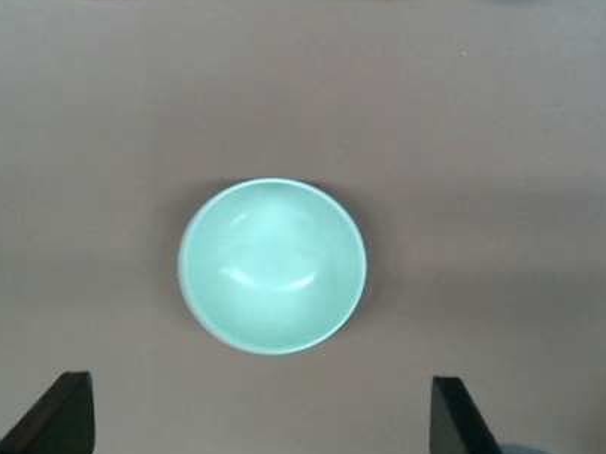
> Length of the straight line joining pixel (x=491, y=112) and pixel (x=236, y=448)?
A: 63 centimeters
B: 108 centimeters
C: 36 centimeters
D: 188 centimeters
C: 36 centimeters
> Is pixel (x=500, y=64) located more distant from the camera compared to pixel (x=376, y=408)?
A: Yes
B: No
B: No
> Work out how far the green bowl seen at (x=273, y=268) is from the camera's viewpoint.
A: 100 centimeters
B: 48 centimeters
B: 48 centimeters
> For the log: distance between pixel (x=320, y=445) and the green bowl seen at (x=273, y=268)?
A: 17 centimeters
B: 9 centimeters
A: 17 centimeters
